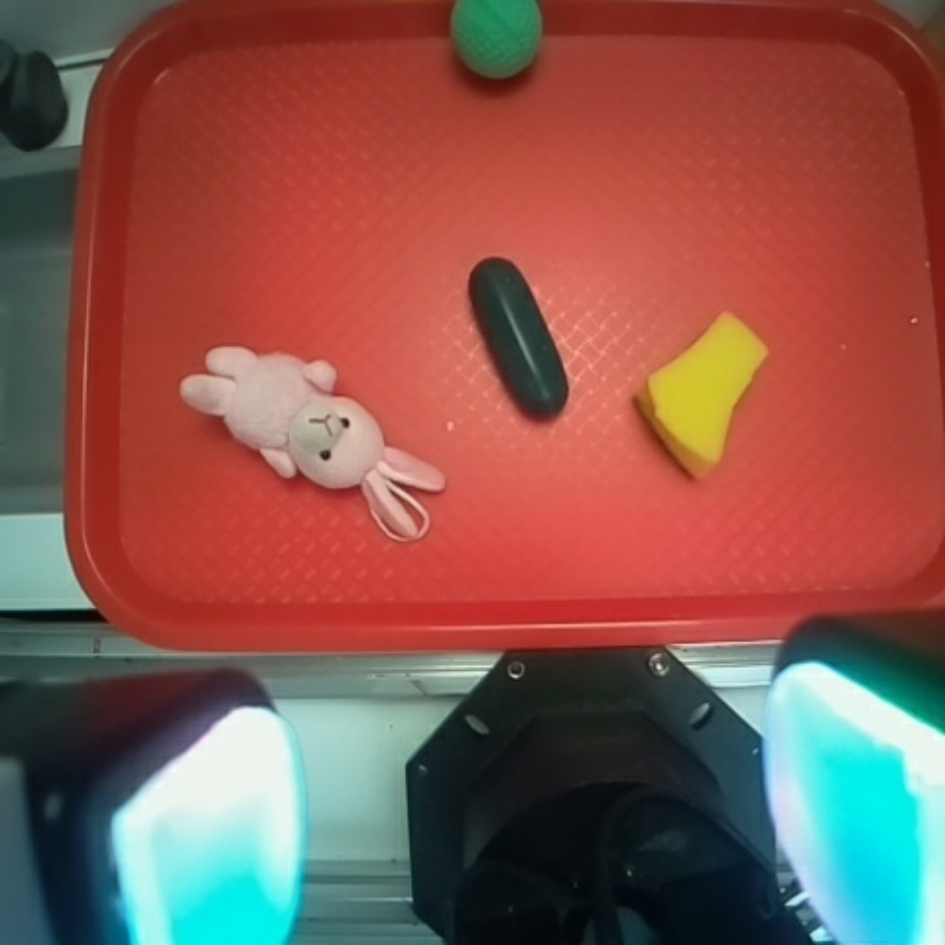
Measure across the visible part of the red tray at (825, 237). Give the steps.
Real size ≈ 26.4 cm
Opposite edges: (533, 69), (533, 646)
Size in the image = 646 - 69 = 577 px
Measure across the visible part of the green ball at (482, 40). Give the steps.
Real size ≈ 3.9 cm
Opposite edges: (451, 40), (540, 40)
Size in the image = 540 - 451 = 89 px
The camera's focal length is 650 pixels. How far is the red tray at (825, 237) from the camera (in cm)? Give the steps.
Distance from the camera = focal length × real size / size in the image = 650 × 26.4 / 577 = 29.7 cm
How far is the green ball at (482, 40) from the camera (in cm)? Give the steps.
Distance from the camera = focal length × real size / size in the image = 650 × 3.9 / 89 = 28.5 cm
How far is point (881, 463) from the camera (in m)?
0.290
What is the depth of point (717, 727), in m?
0.264
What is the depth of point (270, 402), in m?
0.257
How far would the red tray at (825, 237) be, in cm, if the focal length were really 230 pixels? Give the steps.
Distance from the camera = focal length × real size / size in the image = 230 × 26.4 / 577 = 10.5 cm
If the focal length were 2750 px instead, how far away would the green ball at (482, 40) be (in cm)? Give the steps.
Distance from the camera = focal length × real size / size in the image = 2750 × 3.9 / 89 = 120.5 cm
